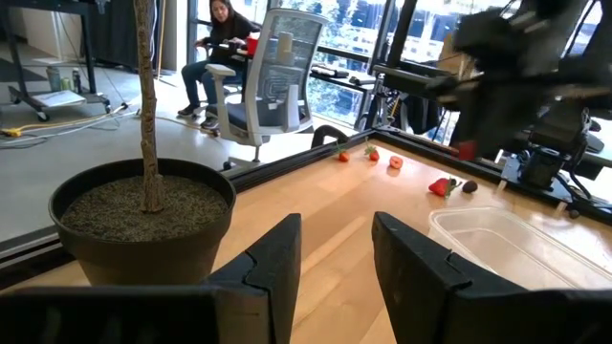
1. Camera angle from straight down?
about 64°
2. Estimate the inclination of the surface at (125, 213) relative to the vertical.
about 90°
